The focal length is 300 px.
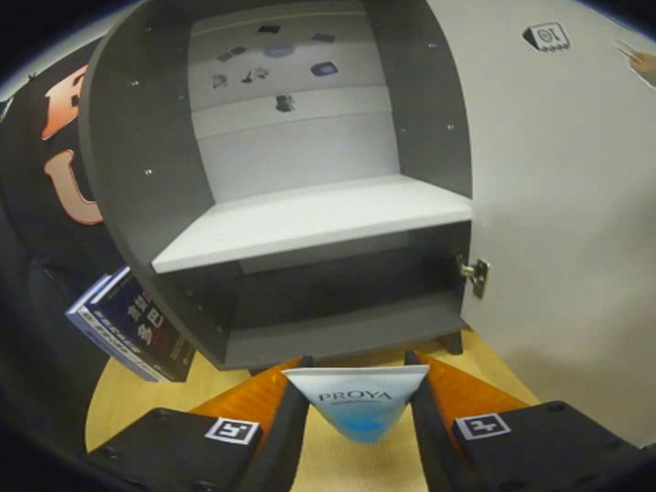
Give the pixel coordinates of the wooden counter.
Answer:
[350,486]

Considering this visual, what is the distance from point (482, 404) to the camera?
84 mm

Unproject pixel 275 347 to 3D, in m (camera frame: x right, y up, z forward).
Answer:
(-0.078, -0.165, 0.399)

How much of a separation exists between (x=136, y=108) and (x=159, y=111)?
69 millimetres

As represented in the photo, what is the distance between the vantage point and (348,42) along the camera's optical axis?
449 mm

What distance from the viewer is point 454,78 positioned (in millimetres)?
263

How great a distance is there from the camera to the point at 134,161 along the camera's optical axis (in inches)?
11.22

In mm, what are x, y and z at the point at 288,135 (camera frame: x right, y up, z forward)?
(-77, 241, 526)

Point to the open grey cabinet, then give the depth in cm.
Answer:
(149, 148), 32.4 cm

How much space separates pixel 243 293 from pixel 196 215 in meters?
0.192

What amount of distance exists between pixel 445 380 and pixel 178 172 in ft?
1.510

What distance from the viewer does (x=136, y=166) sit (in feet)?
0.957

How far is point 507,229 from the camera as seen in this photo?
251mm

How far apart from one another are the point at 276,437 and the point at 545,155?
0.850 ft

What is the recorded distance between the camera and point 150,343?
43.4 cm

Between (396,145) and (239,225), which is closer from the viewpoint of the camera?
(239,225)

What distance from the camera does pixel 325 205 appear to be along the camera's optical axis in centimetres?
39.8

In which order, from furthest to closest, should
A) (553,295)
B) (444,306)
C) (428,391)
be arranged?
(444,306) > (553,295) > (428,391)

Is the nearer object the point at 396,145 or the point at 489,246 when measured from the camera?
the point at 489,246
